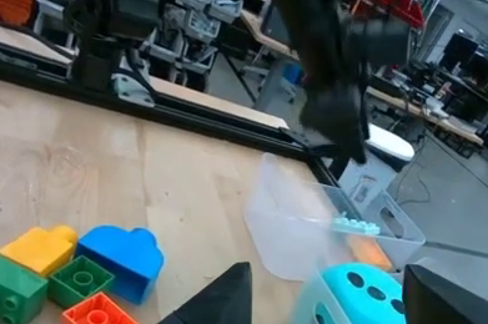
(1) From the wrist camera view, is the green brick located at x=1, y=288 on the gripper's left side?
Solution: Yes
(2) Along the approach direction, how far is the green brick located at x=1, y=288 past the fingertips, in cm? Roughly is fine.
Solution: 12
